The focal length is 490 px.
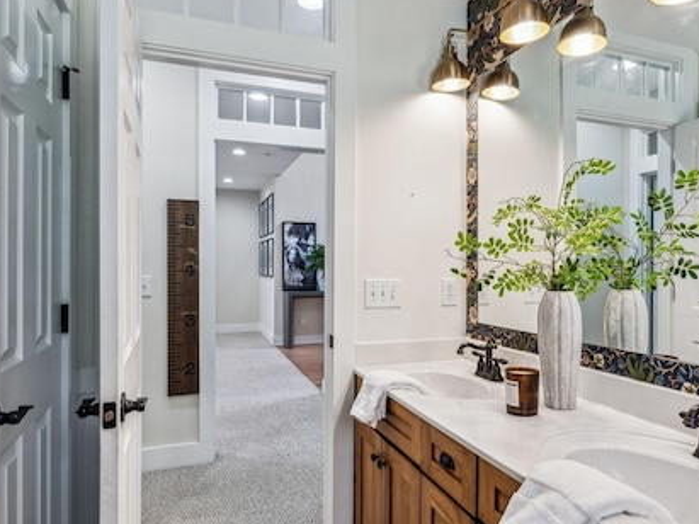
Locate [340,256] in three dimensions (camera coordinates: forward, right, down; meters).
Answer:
(2.04, -0.03, -0.02)

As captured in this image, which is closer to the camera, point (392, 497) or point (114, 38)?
point (114, 38)

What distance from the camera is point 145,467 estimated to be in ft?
9.72

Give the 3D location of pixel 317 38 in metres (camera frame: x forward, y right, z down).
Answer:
(2.08, -0.12, -0.91)

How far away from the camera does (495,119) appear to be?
2095mm

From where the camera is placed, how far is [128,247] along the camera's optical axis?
1486 mm

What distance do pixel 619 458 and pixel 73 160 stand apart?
1.83m

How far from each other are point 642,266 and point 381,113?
4.00ft

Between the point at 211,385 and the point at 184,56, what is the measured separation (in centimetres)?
196

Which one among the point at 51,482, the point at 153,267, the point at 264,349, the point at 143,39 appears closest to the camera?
the point at 51,482

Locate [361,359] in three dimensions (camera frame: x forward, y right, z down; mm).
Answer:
(2052, 58, 419)

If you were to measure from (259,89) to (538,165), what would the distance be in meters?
2.50

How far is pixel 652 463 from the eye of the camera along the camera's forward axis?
1.04m

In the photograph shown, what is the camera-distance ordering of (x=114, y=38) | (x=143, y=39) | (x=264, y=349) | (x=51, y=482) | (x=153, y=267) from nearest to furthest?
1. (x=114, y=38)
2. (x=51, y=482)
3. (x=143, y=39)
4. (x=153, y=267)
5. (x=264, y=349)

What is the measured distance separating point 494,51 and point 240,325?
25.7 ft

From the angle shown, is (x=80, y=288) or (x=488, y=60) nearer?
(x=80, y=288)

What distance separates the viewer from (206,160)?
10.4 feet

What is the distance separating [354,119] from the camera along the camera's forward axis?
2.07 m

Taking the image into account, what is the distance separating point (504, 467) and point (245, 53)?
5.67ft

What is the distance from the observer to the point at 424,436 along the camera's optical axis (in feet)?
4.61

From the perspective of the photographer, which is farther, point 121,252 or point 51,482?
point 51,482

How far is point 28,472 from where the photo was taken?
1.31m

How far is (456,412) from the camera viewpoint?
1385 millimetres
